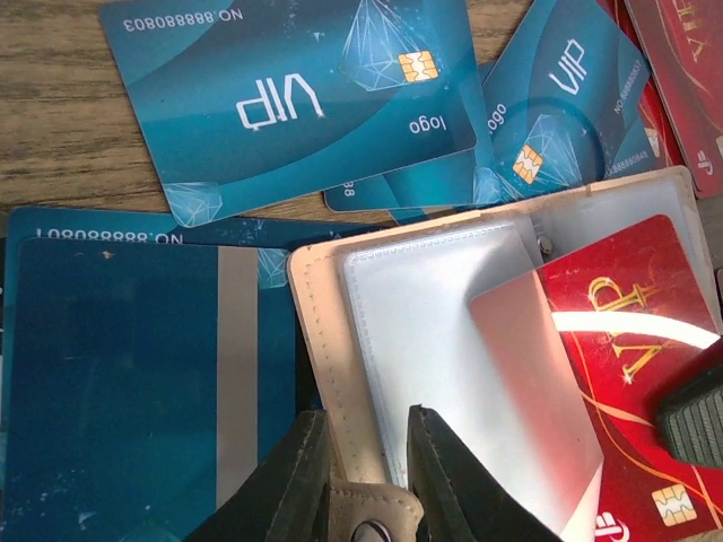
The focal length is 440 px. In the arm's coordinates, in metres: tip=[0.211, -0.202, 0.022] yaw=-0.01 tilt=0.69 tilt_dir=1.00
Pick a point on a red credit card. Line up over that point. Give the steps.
Red credit card: at (661, 271)
Spot straight below the gripper: (353, 428)
Gap right in the image ≈ 0.073 m
Gap up in the image ≈ 0.037 m
Image right, in the arm's axes = (cos(yaw), sin(yaw)) = (cos(-0.01), sin(-0.01)) = (1.000, -0.010)
Image up, in the arm's axes = (-sin(yaw), cos(yaw)) = (0.010, 1.000)
Move = gap right * image right + gap up * image up = 0.073 * (1.000, -0.010) + 0.037 * (0.010, 1.000) = (0.073, 0.036) m
Goal = tip + move = (0.211, -0.202) + (0.073, 0.036) = (0.284, -0.166) m
Length of the move = sqrt(0.073^2 + 0.036^2) = 0.081 m
Lined up before moving (within 0.02 m)? 0.081 >= 0.02, so no
